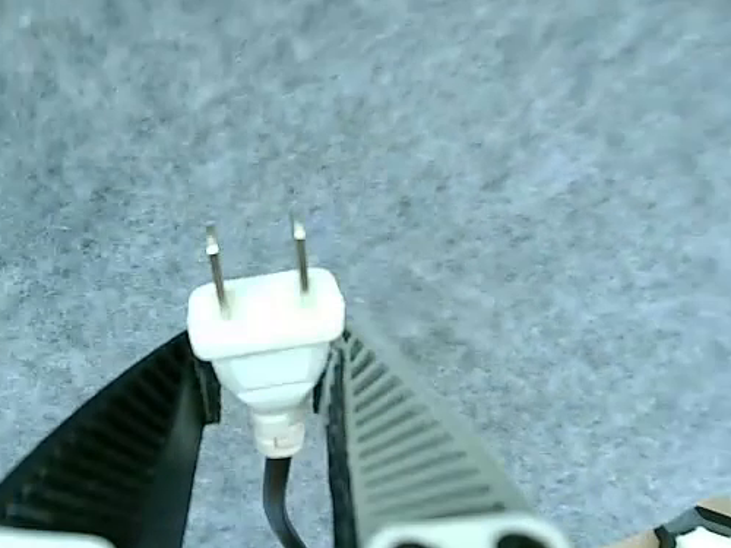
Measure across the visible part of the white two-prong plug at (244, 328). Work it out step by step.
Real span ≈ 2.5 cm
Edge pixels: (188, 314), (328, 351)
Apparent span = √((328 − 188)² + (351 − 314)²) = 145 px
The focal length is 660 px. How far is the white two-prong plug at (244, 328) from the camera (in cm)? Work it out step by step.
Depth = focal length × real span ÷ apparent span = 660 × 2.5 ÷ 145 = 11.4 cm
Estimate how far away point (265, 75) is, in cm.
15.2
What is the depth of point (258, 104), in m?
0.155
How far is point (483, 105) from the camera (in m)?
0.157
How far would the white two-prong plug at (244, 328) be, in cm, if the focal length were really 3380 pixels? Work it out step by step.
Depth = focal length × real span ÷ apparent span = 3380 × 2.5 ÷ 145 = 58.3 cm
